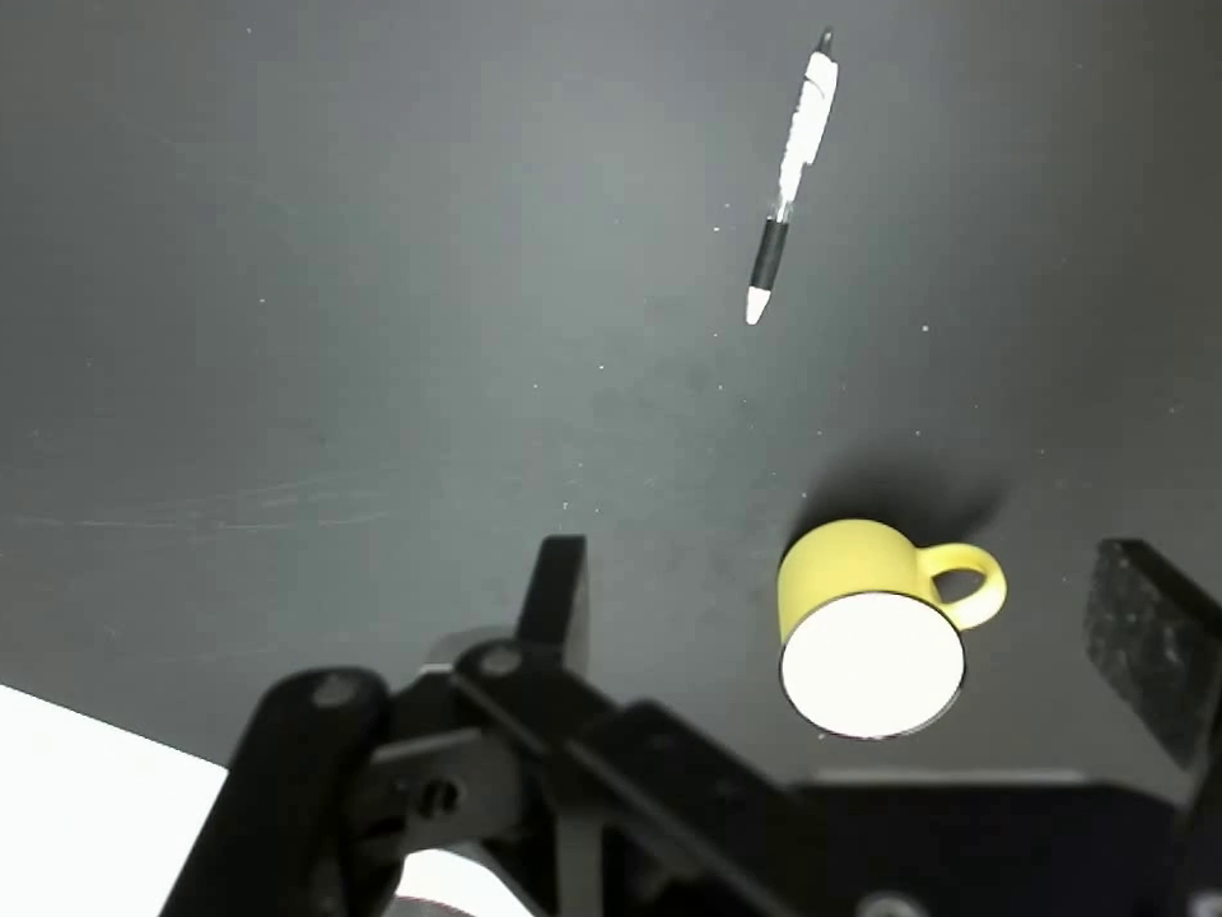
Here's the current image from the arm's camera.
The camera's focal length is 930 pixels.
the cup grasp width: 10 centimetres
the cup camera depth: 48 centimetres
